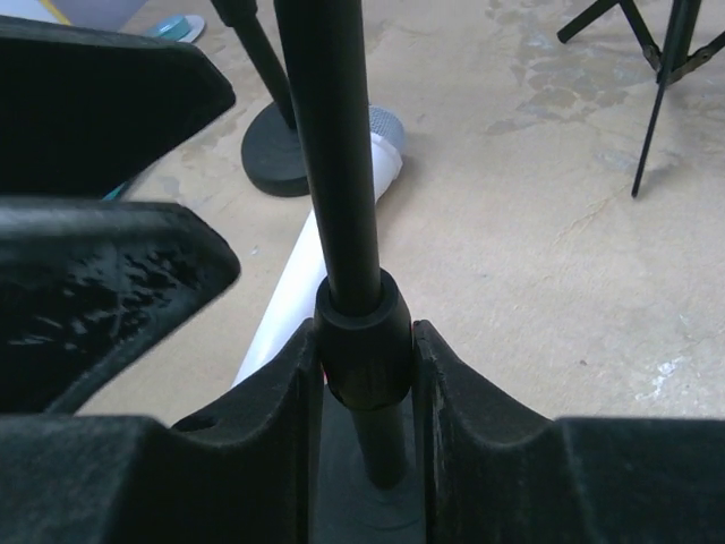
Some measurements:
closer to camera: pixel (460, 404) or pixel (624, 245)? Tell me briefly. The nearer one is pixel (460, 404).
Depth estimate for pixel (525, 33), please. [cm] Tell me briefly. It's about 37.9 cm away.
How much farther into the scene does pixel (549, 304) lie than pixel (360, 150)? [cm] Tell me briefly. Roughly 18.1 cm.
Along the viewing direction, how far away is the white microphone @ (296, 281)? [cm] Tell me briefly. About 27.9 cm.
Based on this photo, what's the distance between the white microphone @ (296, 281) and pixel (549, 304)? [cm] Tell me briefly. About 13.9 cm apart.
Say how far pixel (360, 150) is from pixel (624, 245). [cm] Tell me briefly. About 23.3 cm, straight-line.
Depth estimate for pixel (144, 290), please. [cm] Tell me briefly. It's 6.1 cm away.
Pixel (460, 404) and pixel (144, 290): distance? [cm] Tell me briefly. About 5.3 cm apart.
